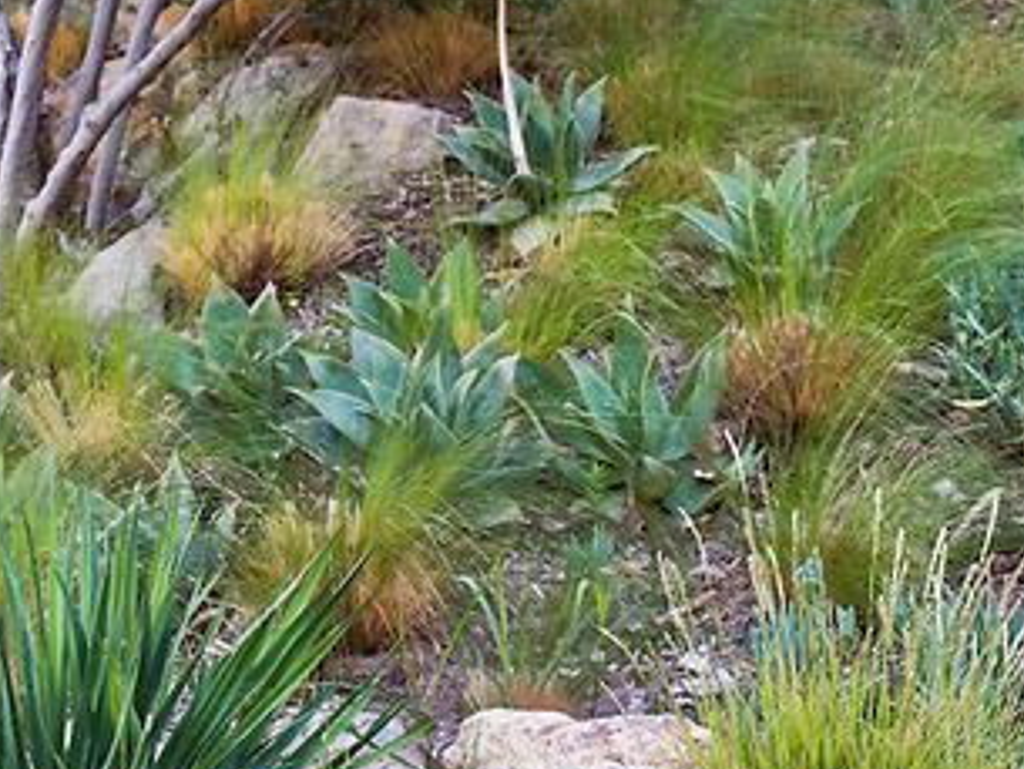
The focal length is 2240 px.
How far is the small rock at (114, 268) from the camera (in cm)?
514.5
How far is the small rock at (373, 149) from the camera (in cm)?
557.8
